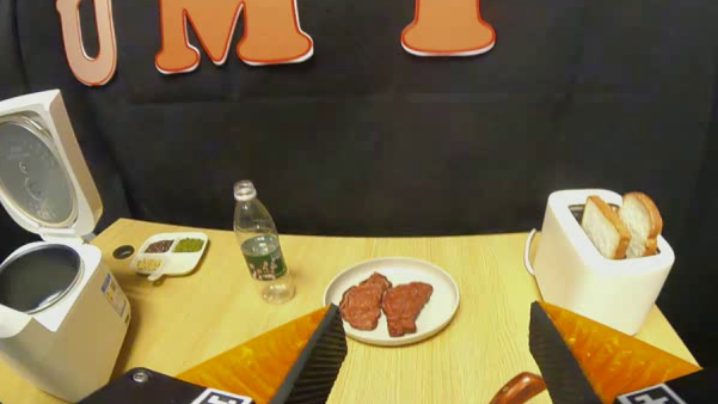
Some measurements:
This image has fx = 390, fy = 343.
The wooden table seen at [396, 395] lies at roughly 41.2 cm from the camera.
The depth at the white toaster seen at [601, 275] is 34.9 cm.
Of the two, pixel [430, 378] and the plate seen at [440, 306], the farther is the plate seen at [440, 306].
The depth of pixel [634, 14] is 46.2 cm.
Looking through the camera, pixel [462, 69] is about 58.8 cm away.
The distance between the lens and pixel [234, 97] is 68.2 cm.
